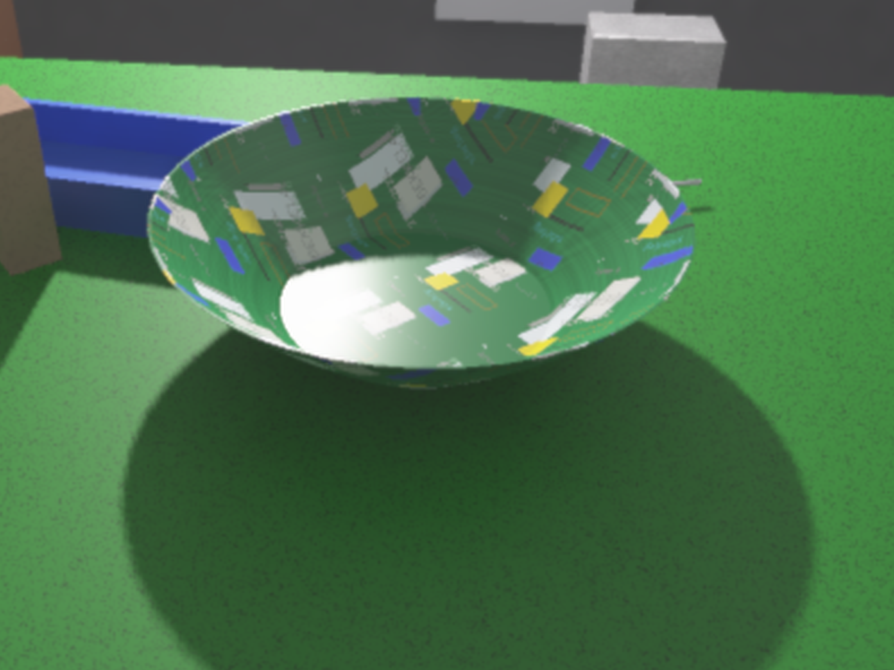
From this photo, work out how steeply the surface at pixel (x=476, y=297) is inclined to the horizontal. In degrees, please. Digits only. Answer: 0
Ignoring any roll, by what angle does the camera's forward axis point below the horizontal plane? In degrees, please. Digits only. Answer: 36
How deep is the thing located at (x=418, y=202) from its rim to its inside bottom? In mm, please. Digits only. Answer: 54
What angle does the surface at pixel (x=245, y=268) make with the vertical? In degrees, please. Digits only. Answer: 48
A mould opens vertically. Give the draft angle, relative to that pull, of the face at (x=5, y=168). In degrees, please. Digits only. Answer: 0
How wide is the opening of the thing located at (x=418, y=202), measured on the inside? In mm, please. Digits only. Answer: 237
